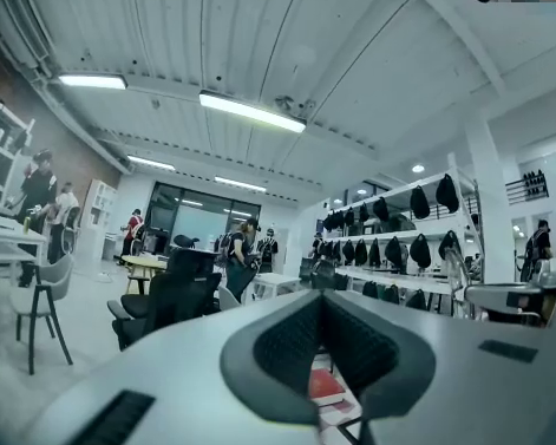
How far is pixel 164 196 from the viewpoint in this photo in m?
4.79

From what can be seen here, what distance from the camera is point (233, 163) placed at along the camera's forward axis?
150.94 inches

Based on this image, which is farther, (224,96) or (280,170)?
(280,170)

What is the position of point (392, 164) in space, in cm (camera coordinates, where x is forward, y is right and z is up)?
(221.3, 169.5, 86.0)

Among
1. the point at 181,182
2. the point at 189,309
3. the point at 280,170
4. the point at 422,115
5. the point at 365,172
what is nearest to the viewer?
the point at 189,309

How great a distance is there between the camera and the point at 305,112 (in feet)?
6.58

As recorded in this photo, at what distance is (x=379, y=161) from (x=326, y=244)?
1.54 meters

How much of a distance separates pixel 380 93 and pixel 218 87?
190.7 centimetres

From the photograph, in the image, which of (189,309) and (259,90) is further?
(259,90)

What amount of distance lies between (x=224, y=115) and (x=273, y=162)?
4.716 ft

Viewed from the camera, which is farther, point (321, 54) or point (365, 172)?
point (365, 172)

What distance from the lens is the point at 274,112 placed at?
1681 millimetres

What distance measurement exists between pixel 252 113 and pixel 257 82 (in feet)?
1.34

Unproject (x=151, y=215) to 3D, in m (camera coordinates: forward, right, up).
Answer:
(4.720, -3.575, 0.129)

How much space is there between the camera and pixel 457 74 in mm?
793

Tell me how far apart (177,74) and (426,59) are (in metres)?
2.70

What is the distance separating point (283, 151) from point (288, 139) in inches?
15.43

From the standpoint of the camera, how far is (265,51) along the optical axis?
1.28 metres

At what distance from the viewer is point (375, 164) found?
2.50m

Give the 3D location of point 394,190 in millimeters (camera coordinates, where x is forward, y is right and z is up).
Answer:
(1453, 1115, 295)

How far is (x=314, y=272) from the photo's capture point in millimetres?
1828

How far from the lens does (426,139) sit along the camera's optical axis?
1.50 m

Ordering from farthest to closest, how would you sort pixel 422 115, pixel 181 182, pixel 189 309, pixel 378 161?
pixel 181 182 → pixel 378 161 → pixel 422 115 → pixel 189 309
